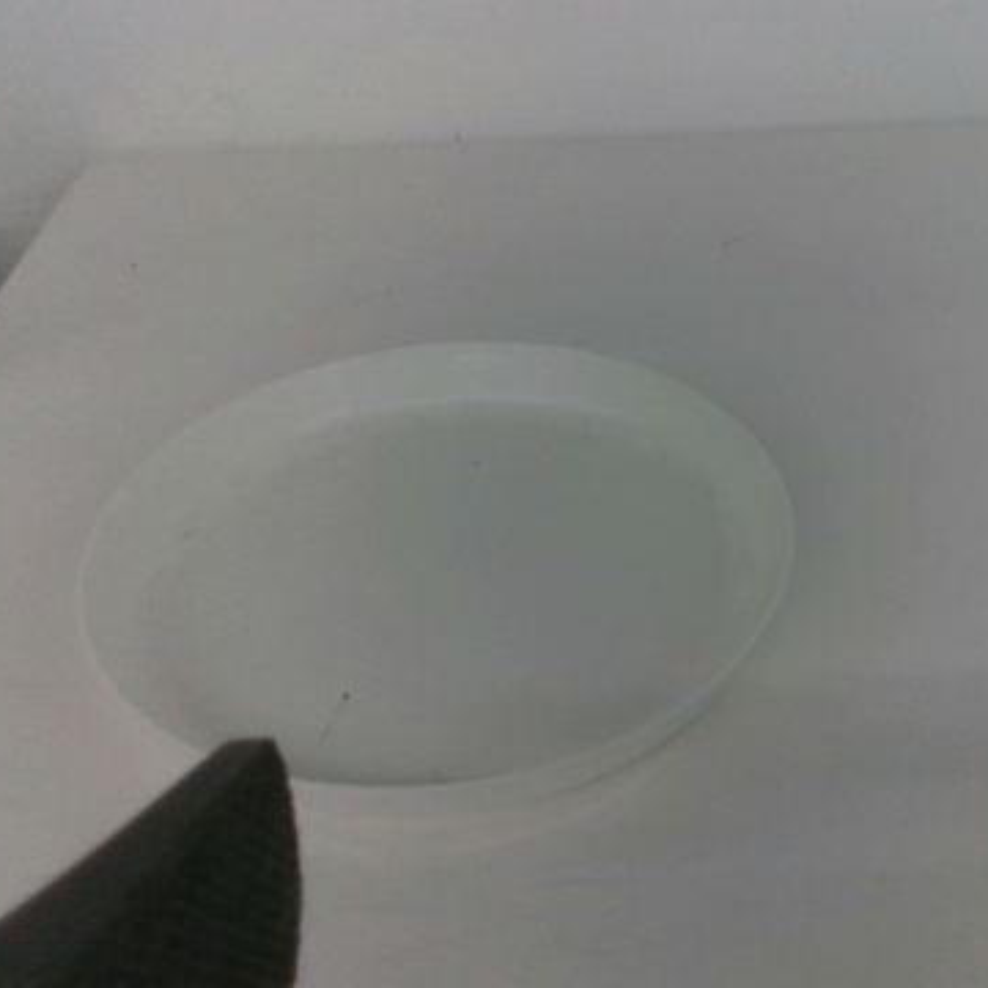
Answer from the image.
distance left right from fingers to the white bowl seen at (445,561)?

Looks like 5.3 cm to the left.

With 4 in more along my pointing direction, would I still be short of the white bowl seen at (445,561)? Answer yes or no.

Yes

